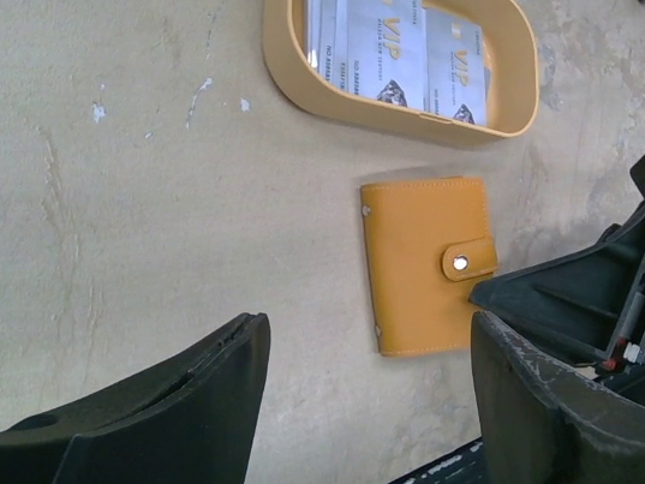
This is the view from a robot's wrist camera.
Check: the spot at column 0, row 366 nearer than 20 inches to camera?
yes

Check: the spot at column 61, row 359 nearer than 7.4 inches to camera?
no

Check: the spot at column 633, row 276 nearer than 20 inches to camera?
yes

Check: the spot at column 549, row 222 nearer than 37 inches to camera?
yes

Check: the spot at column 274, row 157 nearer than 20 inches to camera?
yes

